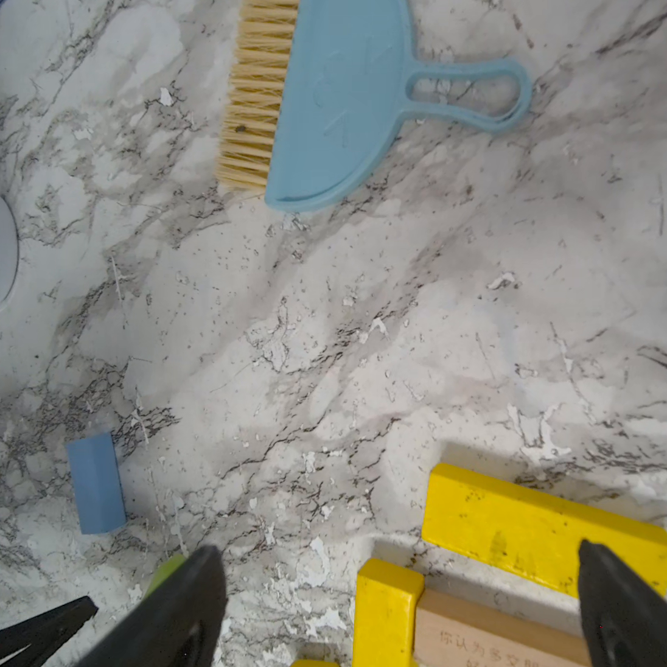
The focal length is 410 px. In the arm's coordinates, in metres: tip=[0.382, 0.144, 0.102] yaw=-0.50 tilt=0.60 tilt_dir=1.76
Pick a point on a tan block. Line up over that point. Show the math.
Tan block: pixel (499, 655)
Going straight down, the gripper lands at: (478, 458)
Gap right in the image ~ 0.012 m
Gap up in the image ~ -0.073 m
Image right, in the arm's axes = (cos(yaw), sin(yaw)) = (cos(-0.50), sin(-0.50)) = (0.878, -0.479)
Image up, in the arm's axes = (-sin(yaw), cos(yaw)) = (0.479, 0.878)
Move = gap right * image right + gap up * image up = 0.012 * (0.878, -0.479) + (-0.073) * (0.479, 0.878) = (-0.024, -0.070) m
New position = tip + move = (0.382, 0.144) + (-0.024, -0.070) = (0.358, 0.074) m
Distance to move = sqrt((-0.024)**2 + (-0.070)**2) = 0.074 m
Already lined up (within 0.02 m)? 0.074 >= 0.02, so no
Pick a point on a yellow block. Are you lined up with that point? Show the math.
Yellow block: pixel (518, 526)
Going straight down, the gripper lands at: (478, 458)
Gap right in the image ~ 0.019 m
Gap up in the image ~ -0.020 m
Image right, in the arm's axes = (cos(yaw), sin(yaw)) = (cos(-0.50), sin(-0.50)) = (0.878, -0.479)
Image up, in the arm's axes = (-sin(yaw), cos(yaw)) = (0.479, 0.878)
Move = gap right * image right + gap up * image up = 0.019 * (0.878, -0.479) + (-0.020) * (0.479, 0.878) = (0.007, -0.027) m
New position = tip + move = (0.382, 0.144) + (0.007, -0.027) = (0.389, 0.117) m
Distance to move = sqrt(0.007**2 + (-0.027)**2) = 0.028 m
Lined up (within 0.02 m)? 0.028 >= 0.02, so no
